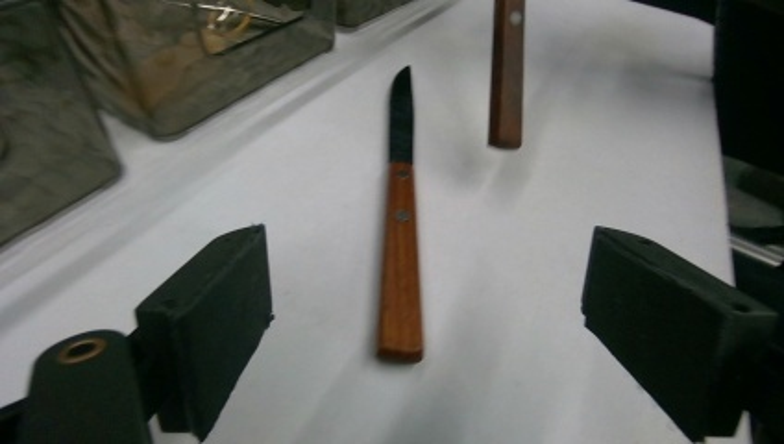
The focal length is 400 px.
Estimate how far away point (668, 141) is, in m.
0.262
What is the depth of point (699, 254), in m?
0.194
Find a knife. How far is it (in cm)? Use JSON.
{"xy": [505, 137], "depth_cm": 18.4}
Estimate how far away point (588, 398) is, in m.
0.139
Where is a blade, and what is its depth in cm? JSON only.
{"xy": [402, 100], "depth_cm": 24.4}
